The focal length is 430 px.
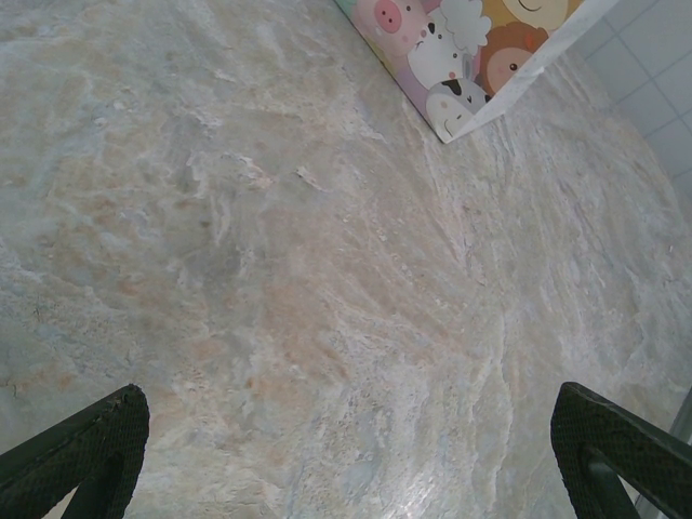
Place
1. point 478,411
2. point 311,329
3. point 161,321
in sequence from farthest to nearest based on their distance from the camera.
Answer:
point 478,411, point 311,329, point 161,321

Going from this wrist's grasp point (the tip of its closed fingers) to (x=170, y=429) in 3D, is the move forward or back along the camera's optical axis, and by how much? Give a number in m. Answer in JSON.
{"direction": "forward", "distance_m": 0.103}

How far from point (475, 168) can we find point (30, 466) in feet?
1.204

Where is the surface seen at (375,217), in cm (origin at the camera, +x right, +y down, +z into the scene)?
(2.2, -3.1, 30.1)

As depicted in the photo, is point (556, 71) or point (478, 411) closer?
point (478, 411)

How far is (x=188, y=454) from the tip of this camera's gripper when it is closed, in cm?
14.0

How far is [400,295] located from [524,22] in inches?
7.75

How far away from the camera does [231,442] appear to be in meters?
0.208

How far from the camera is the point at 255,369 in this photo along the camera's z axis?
0.226m

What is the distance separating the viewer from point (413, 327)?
0.919 ft

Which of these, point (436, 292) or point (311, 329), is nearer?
point (311, 329)

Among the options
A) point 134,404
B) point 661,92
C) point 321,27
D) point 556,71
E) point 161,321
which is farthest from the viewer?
point 661,92

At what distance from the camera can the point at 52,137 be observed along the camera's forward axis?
0.226 meters

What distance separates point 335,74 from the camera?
0.340 meters

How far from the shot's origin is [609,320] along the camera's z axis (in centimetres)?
37.2

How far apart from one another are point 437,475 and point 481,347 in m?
0.093

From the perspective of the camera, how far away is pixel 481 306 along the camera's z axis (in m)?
0.314

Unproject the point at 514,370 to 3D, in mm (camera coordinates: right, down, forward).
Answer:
(122, 78, 303)

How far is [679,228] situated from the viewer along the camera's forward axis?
0.497 meters

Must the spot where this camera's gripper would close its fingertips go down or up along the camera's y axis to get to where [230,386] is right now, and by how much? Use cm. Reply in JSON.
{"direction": "down", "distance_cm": 3.1}

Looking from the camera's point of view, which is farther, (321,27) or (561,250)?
(561,250)

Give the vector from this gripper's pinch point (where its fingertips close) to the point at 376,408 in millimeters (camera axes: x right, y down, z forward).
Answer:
(17, 53, 152)

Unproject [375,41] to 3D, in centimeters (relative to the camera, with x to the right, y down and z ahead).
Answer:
(2.7, -18.9, 36.2)

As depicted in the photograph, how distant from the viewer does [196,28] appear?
297mm

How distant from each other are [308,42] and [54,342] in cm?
28.1

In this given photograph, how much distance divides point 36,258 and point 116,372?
67 millimetres

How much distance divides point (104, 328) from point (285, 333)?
0.091 meters
